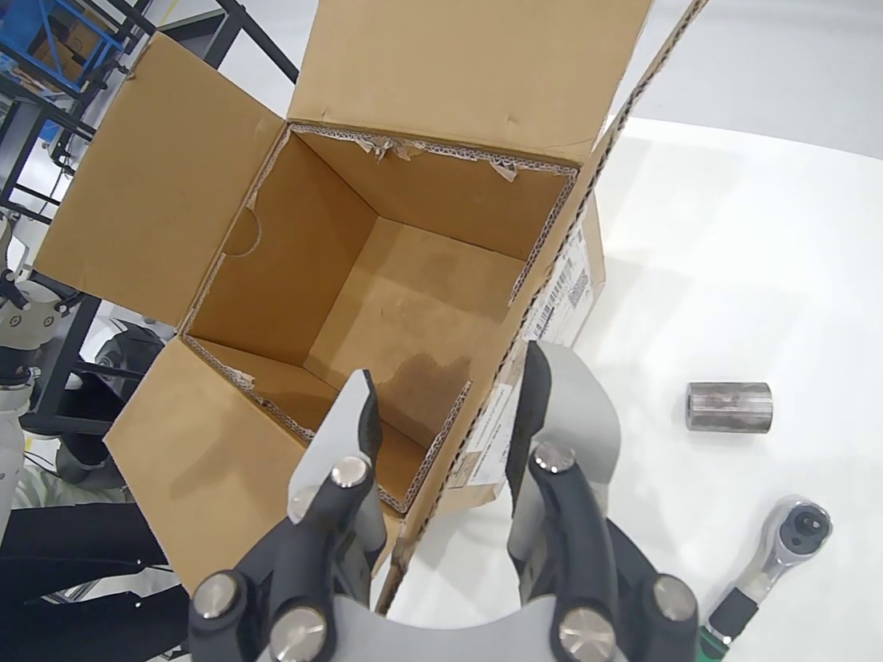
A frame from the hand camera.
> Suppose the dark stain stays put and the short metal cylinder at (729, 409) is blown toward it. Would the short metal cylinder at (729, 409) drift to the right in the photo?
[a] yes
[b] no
b
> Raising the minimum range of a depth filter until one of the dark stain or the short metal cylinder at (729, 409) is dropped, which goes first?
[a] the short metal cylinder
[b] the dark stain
a
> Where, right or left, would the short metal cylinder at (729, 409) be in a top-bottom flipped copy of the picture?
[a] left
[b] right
b
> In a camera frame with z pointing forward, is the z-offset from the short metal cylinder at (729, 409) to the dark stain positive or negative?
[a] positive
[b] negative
a
